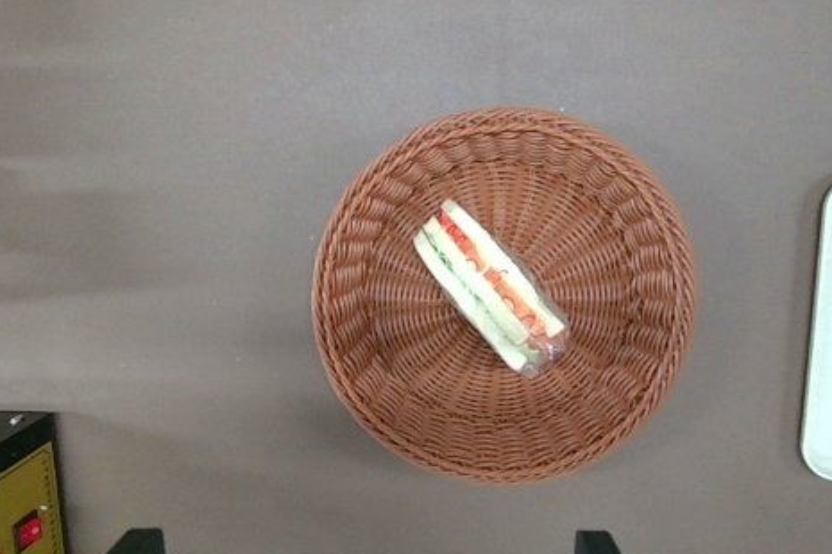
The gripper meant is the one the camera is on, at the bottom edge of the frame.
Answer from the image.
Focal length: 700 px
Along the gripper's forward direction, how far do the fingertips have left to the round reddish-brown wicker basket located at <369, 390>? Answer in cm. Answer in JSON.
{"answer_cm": 39}
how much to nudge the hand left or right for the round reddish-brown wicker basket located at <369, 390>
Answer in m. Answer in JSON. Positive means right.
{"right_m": -0.03}
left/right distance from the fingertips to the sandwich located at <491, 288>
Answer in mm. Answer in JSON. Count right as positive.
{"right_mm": 58}
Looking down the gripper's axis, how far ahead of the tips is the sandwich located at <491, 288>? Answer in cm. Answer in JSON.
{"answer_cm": 33}
